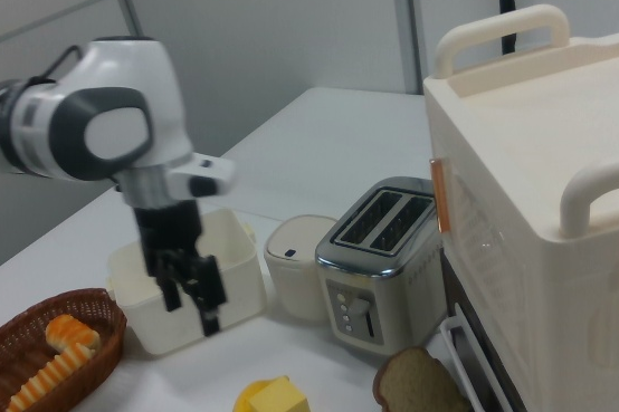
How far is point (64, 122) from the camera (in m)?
0.63
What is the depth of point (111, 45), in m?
0.68
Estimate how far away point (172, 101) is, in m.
0.72
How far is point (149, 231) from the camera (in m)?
0.76
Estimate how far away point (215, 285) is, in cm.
76.5
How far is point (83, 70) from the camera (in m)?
0.67
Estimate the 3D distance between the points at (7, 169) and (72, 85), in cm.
12.9
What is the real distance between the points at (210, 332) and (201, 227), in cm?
12.4
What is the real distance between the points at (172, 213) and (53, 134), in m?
0.17
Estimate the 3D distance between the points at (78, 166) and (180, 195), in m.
0.13
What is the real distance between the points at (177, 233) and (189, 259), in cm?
3.4
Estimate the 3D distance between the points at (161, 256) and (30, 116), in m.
0.23
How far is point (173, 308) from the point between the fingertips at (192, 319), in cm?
4.4
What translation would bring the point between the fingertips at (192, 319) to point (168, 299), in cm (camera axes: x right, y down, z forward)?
-3.5, -2.2, 2.3
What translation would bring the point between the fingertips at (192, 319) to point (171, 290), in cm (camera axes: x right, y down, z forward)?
-3.1, -3.3, 2.4
